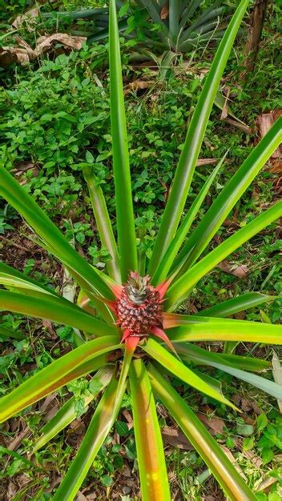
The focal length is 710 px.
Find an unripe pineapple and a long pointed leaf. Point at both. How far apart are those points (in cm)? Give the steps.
Unripe pineapple: pixel (138, 306), depth ≈ 124.1 cm
Long pointed leaf: pixel (183, 229), depth ≈ 124.9 cm
Difference in the image plane ≈ 15.6 cm
Depth difference = 124.9 - 124.1 = 0.8 cm
Distance = √(difference in the image plane² + depth difference²) = √(15.6² + 0.8²) = 15.6 cm
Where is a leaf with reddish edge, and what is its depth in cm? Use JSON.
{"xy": [92, 441], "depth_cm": 121.5}
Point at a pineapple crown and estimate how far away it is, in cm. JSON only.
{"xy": [138, 288], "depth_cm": 122.2}
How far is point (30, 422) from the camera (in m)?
1.43
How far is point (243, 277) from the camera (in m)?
1.66
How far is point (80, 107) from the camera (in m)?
1.78
